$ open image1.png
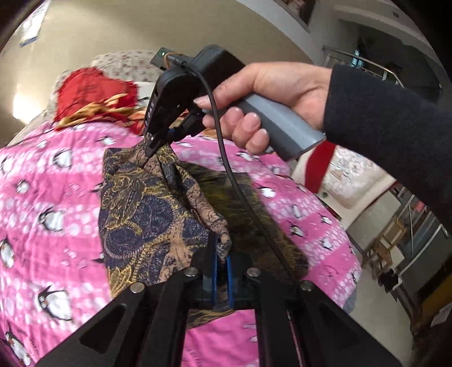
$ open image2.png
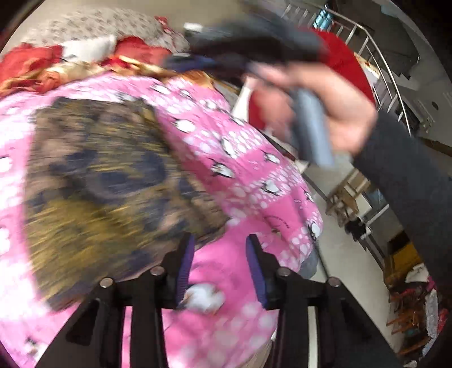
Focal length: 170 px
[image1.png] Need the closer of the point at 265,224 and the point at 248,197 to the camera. the point at 265,224
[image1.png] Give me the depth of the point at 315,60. around 152.6 cm
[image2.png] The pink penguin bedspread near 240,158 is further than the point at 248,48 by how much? around 27.5 cm
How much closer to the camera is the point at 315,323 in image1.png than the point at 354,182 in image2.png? 135.1 cm
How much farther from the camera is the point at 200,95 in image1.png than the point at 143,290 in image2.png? 9.0 cm
